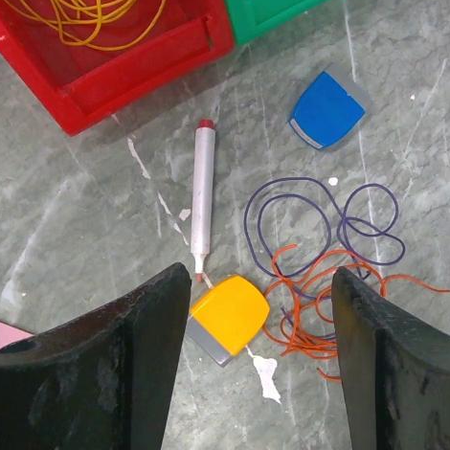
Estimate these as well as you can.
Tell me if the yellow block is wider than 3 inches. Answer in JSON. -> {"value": false}
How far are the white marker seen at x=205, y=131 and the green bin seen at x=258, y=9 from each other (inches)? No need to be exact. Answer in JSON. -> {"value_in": 3}
